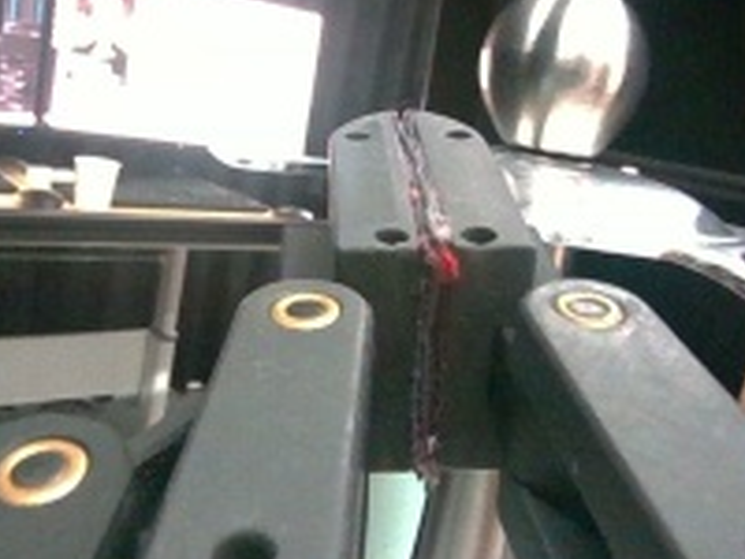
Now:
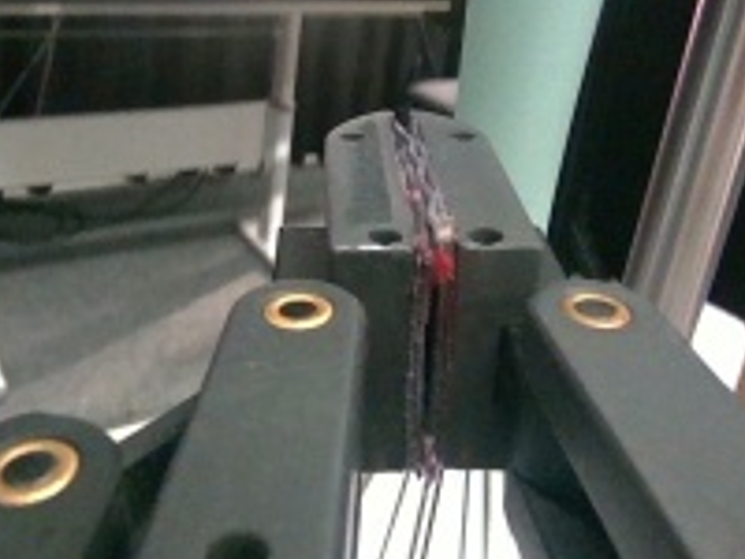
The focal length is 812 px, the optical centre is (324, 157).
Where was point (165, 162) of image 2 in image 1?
[35, 391]
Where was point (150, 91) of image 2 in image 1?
[26, 313]
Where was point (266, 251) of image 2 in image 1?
hidden
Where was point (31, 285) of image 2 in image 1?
out of view
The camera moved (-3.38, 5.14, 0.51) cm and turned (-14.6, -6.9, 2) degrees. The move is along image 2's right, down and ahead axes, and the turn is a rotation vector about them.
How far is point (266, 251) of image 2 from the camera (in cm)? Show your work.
Same point in image 1: hidden, so can't triangulate
Depth by eye ≈ 202.2 cm
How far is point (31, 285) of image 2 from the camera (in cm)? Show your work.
Same point in image 1: out of view, so can't triangulate
Depth by eye ≈ 181.0 cm
